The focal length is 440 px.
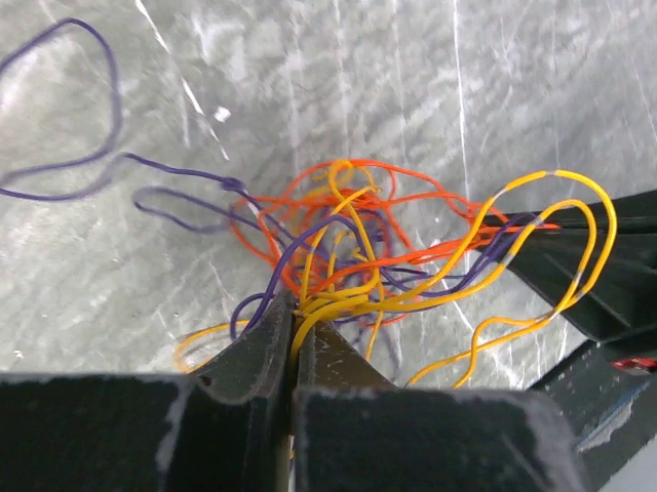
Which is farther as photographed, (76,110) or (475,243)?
(475,243)

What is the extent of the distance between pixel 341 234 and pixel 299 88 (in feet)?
0.255

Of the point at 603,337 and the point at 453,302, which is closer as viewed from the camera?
the point at 603,337

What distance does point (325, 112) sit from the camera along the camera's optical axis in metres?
0.232

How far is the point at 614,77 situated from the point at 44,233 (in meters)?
0.359

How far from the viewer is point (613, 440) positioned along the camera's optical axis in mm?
351

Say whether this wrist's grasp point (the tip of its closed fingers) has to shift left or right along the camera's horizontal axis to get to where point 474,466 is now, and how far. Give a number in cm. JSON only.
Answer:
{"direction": "right", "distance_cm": 1.9}

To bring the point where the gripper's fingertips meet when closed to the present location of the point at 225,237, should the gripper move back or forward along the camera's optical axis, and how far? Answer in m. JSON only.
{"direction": "forward", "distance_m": 0.072}

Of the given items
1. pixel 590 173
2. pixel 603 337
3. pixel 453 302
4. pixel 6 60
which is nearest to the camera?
pixel 6 60

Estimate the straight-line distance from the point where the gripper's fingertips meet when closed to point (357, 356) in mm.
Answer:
60

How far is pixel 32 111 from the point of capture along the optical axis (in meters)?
0.183

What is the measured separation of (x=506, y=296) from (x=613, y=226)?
5.00 inches

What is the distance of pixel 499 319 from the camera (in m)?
0.291

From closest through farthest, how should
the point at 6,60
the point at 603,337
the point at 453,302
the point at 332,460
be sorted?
the point at 332,460
the point at 6,60
the point at 603,337
the point at 453,302

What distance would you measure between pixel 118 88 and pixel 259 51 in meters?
0.068

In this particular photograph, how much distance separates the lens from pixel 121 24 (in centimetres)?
19.2

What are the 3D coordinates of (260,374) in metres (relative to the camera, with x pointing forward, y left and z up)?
(0.080, 0.012, -0.023)

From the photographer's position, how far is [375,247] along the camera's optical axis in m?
0.252

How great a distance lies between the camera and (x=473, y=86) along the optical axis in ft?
0.866

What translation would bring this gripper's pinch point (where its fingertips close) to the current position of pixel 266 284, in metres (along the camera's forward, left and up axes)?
(0.083, 0.024, -0.002)

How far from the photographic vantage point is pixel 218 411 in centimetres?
4.1

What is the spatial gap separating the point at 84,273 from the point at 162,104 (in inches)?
3.35

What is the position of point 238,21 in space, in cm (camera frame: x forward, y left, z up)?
(21.0, 4.3, 10.7)

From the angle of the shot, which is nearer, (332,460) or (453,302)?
(332,460)

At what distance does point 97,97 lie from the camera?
0.192m

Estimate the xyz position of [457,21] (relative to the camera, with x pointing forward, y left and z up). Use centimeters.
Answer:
(25.4, -7.4, 12.9)

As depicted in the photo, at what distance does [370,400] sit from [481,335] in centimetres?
28.0
